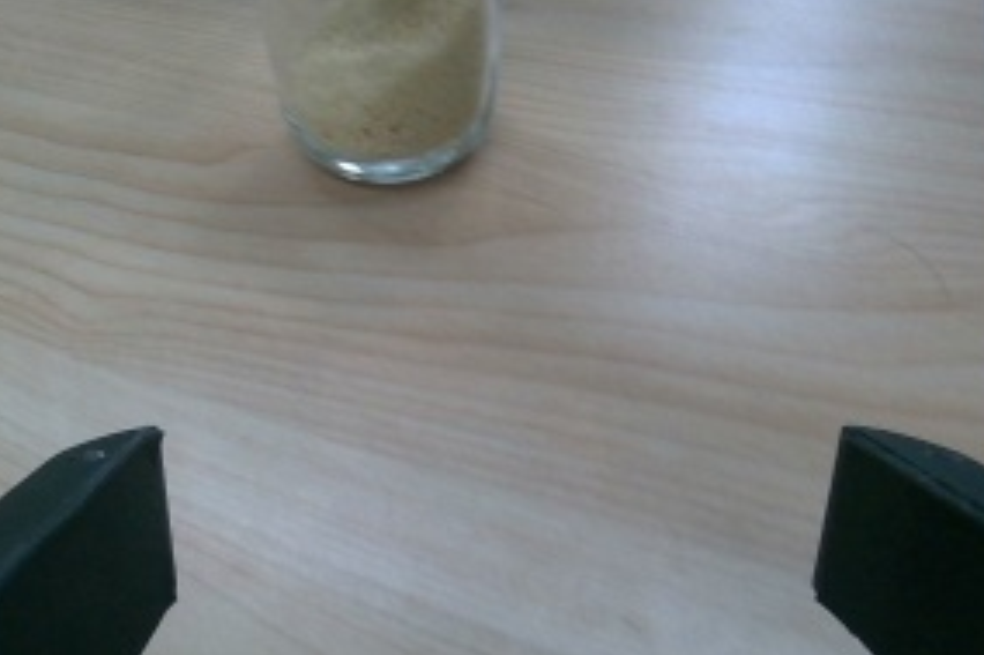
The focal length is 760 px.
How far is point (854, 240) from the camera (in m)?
0.192
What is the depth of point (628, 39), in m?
0.244
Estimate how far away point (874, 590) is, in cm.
8.6
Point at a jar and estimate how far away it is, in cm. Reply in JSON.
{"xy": [386, 60], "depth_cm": 17.5}
